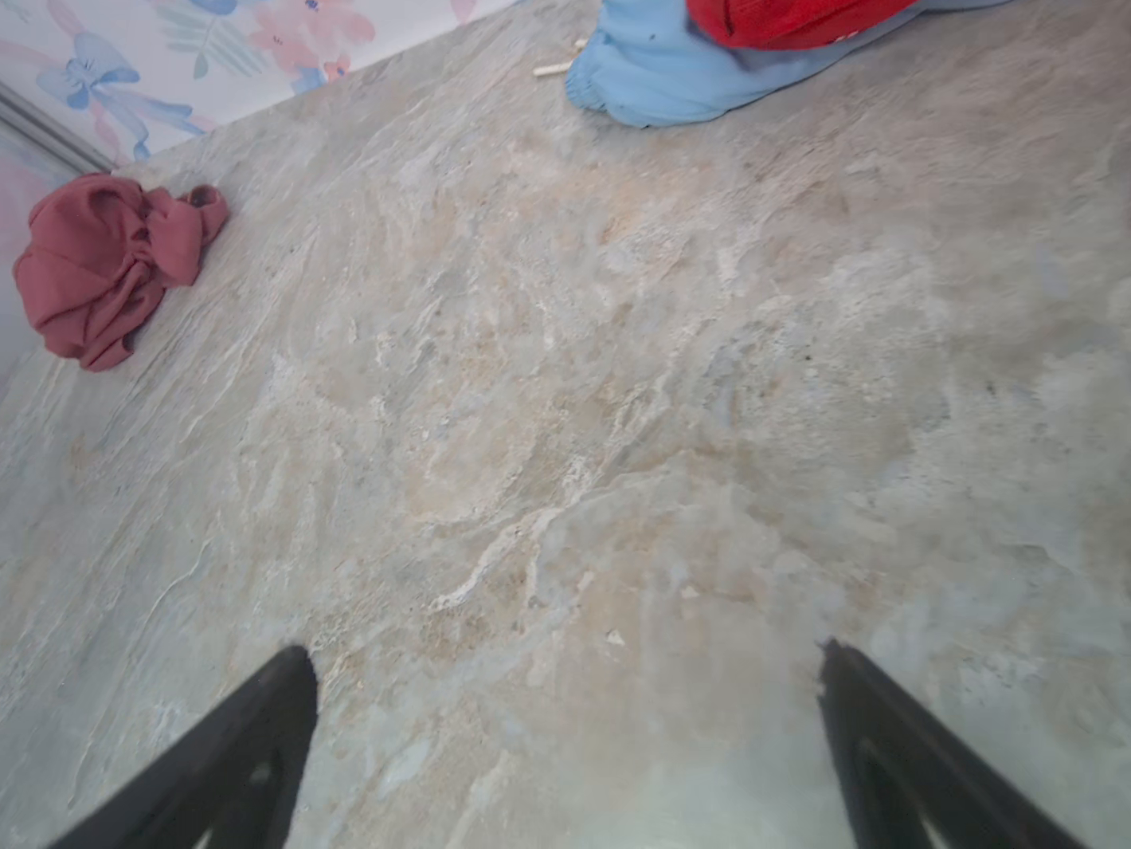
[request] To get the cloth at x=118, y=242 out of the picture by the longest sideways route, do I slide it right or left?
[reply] Right.
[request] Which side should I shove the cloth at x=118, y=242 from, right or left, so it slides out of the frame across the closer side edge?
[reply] Right.
